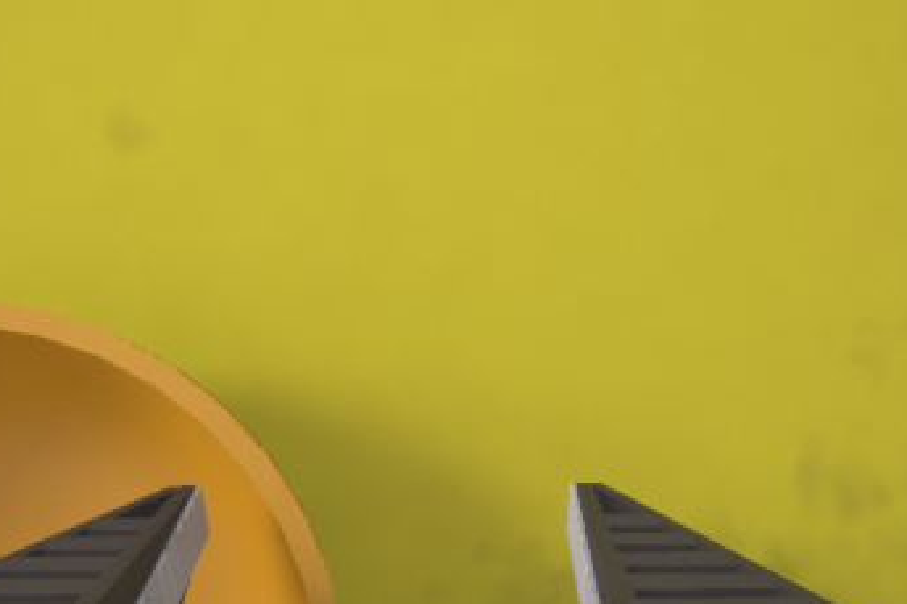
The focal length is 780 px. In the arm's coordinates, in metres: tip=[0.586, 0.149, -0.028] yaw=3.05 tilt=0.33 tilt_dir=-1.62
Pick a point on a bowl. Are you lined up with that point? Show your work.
Bowl: pixel (46, 452)
Spot straight below the gripper: (402, 461)
Offset right in the picture ≈ -0.050 m
Offset up in the picture ≈ 0.002 m
Picture right, in the arm's axes = (cos(yaw), sin(yaw)) = (cos(3.05), sin(3.05)) = (-0.996, 0.091)
Picture up, in the arm's axes = (-sin(yaw), cos(yaw)) = (-0.091, -0.996)
Move = offset right · picture right + offset up · picture up = -0.050 · (-0.996, 0.091) + 0.002 · (-0.091, -0.996) = (0.050, -0.007) m
New position = tip + move = (0.586, 0.149) + (0.050, -0.007) = (0.636, 0.142) m
Length of the move = √(0.050² + (-0.007)²) = 0.050 m
Lined up (within 0.02 m)? 0.050 ≥ 0.02, so no
